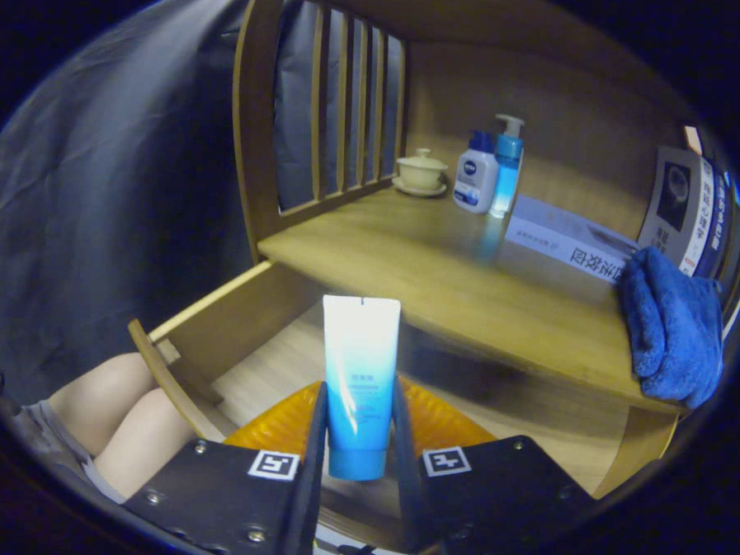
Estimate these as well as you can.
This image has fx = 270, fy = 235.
(1) Which sits further from the lens, the wooden desk near [404, 264] or the white-to-blue squeeze tube near [360, 379]?
Solution: wooden desk
(2) Depth estimate for the spot at [577, 179], please. Give it in cm. Leave out the unit.
Solution: 31.1
(3) In this picture, how far from the camera is the saucer near [421, 192], in cm? Leave out the unit.
Solution: 38.5
(4) Looking at this photo, what's the depth of the pulled-out light wooden drawer near [223, 322], in cm? Leave out the unit.
Solution: 21.4
(5) Tell me the distance from the camera to the flat white box near [565, 237]. Give it in cm. Leave out the unit.
Solution: 24.0
